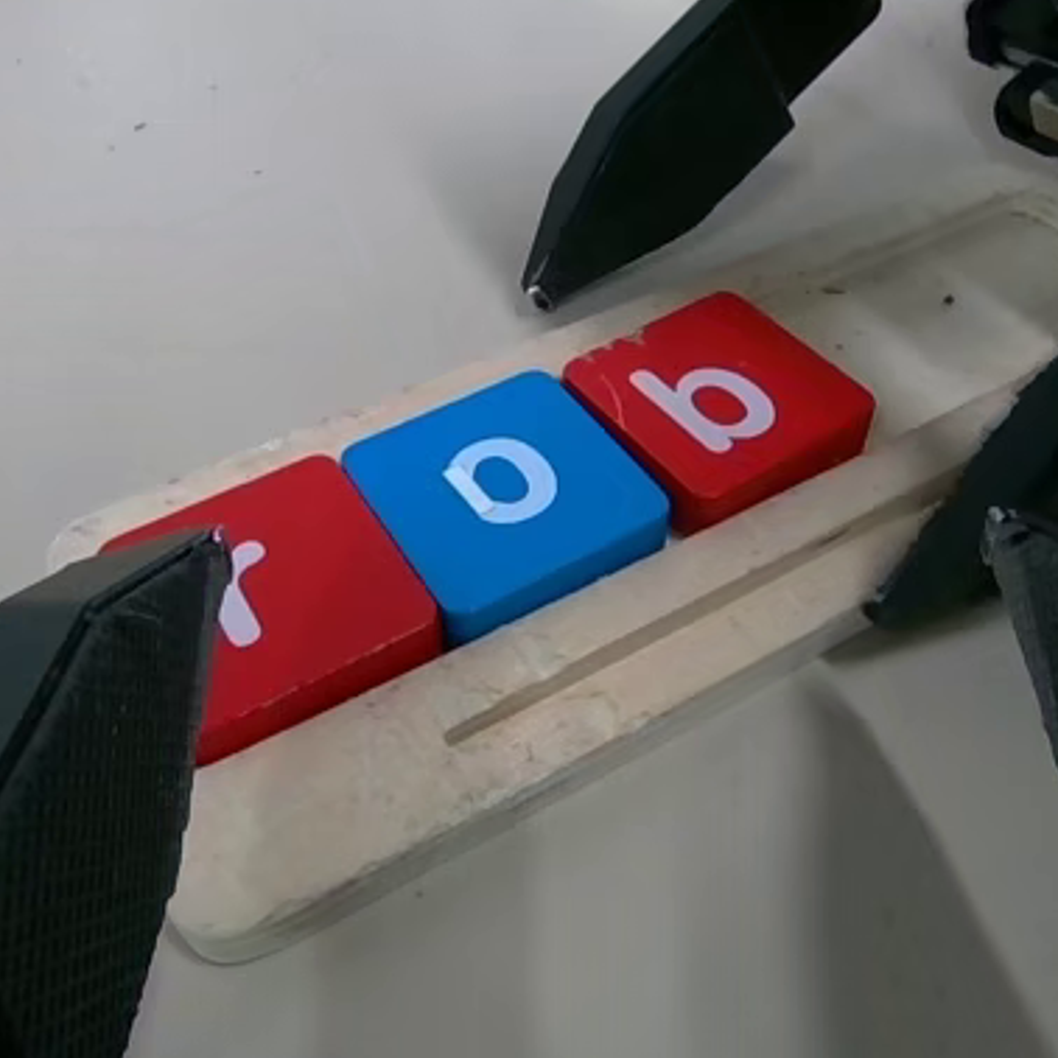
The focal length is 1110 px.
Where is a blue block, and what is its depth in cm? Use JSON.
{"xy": [499, 535], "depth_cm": 13.6}
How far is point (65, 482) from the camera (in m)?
0.155
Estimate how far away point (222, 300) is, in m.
0.184
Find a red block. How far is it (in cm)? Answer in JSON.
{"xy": [729, 410], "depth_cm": 15.0}
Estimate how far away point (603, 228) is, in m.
0.176
